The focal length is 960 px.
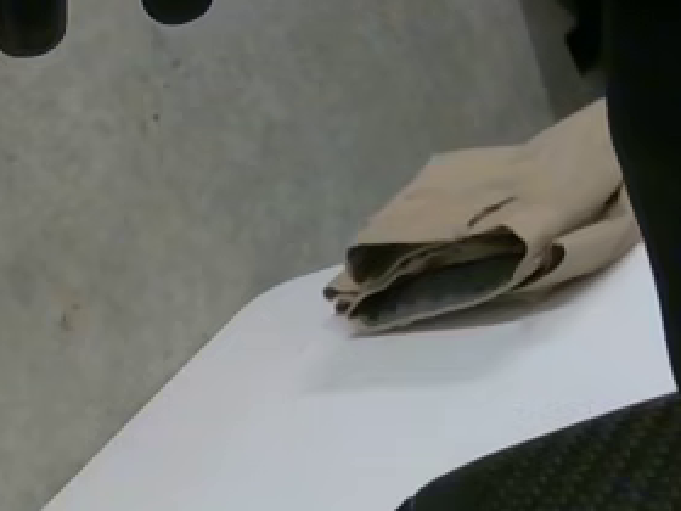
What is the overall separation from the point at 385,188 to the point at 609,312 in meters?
0.72

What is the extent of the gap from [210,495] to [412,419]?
0.14 m

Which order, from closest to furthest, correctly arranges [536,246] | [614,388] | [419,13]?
[614,388], [536,246], [419,13]

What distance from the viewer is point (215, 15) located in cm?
107.4

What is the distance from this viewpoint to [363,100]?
1277 mm

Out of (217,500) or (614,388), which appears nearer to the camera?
(614,388)

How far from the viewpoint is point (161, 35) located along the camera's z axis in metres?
1.00

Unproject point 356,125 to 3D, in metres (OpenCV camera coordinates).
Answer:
(0.016, -0.162, 1.252)

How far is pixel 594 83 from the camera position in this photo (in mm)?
1950

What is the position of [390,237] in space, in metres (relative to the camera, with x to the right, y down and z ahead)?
(0.033, -0.011, 0.679)

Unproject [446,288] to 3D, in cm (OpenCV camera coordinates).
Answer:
(6.9, 2.3, 66.2)

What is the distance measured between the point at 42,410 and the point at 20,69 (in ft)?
1.00

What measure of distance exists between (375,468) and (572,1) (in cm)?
158.1

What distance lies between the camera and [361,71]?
128.8 cm

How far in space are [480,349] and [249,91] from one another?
57.4 centimetres

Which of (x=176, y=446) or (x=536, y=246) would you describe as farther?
(x=176, y=446)

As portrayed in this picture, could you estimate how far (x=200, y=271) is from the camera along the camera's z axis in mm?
958

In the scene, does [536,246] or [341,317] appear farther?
[341,317]

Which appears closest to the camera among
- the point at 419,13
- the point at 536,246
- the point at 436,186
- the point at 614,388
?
the point at 614,388

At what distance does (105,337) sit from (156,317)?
68 millimetres

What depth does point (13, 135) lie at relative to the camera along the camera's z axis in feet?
2.68

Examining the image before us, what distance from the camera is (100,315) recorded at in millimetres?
841

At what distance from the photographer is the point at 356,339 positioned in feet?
2.40
